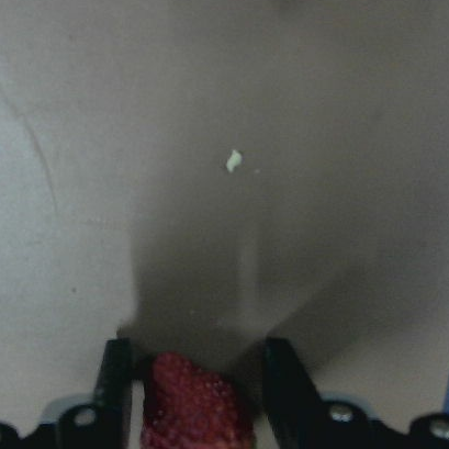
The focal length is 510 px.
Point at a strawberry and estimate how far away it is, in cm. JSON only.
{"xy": [194, 410], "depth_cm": 13.4}
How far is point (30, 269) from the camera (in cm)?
14.8
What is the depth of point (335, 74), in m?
0.13
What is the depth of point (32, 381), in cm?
16.1
